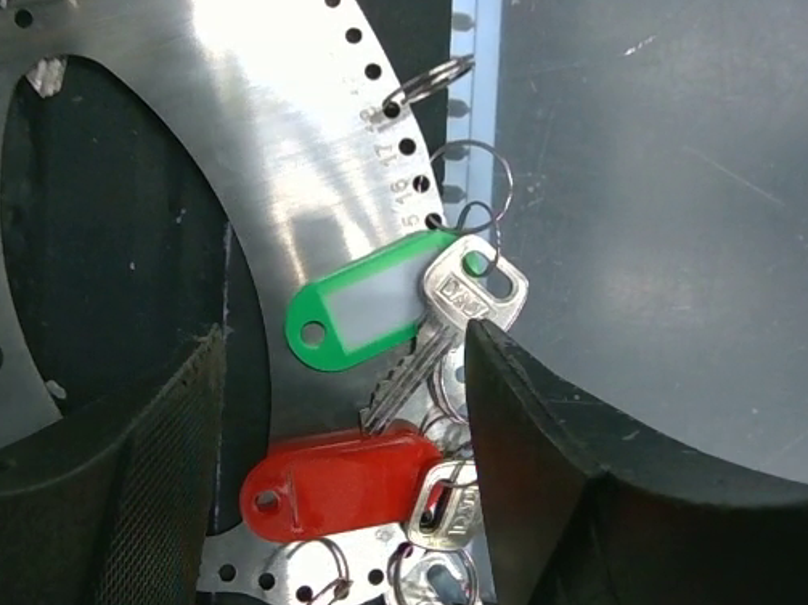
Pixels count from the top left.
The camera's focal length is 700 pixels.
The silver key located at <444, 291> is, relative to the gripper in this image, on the right.
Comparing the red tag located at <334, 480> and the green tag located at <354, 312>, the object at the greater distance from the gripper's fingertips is the red tag.
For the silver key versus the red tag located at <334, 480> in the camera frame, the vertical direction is up.
